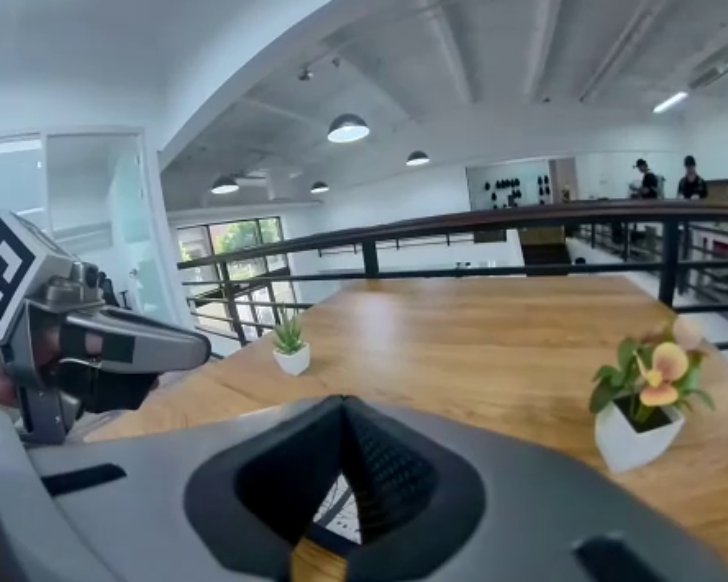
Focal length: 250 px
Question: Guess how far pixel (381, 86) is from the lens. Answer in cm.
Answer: Its depth is about 334.8 centimeters.

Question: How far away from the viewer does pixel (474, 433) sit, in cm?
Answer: Estimated at 7.5 centimeters.

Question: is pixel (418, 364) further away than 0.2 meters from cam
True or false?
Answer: true

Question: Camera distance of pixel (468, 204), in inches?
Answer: It's 209.2 inches away.

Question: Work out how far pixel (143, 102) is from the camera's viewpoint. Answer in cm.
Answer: I'd say 145.7 centimeters.

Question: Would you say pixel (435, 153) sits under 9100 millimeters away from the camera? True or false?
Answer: true

